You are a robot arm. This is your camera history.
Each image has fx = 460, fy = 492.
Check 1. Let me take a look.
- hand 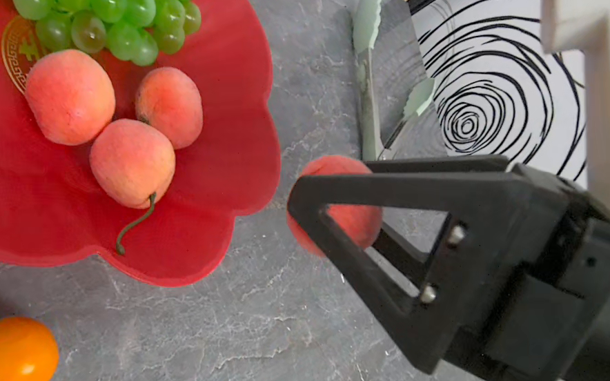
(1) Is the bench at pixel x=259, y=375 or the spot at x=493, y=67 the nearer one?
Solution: the bench at pixel x=259, y=375
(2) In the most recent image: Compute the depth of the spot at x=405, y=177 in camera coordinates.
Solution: 0.166 m
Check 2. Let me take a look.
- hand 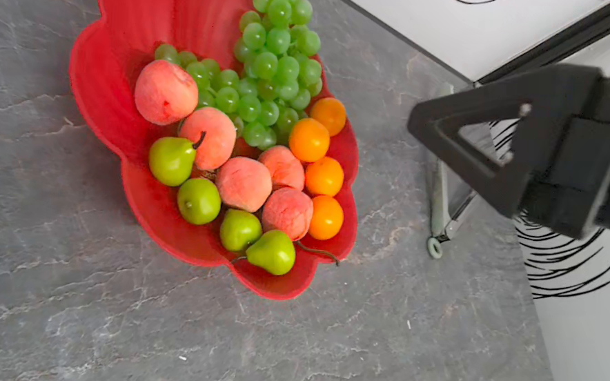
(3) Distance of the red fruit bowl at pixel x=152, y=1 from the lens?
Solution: 0.340 m
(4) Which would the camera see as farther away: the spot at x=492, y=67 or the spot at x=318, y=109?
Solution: the spot at x=492, y=67
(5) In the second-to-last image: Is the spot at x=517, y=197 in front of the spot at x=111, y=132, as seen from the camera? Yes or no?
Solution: yes
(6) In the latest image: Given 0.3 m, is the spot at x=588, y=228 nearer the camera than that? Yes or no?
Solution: yes
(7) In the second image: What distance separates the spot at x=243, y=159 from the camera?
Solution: 0.349 m
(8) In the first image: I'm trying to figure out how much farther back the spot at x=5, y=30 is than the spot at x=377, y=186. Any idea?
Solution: 0.057 m
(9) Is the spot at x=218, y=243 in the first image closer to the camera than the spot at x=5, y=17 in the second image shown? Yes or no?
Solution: yes
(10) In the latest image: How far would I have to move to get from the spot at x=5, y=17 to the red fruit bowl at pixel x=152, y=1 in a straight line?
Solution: 0.100 m
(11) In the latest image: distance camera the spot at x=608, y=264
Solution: 0.742 m
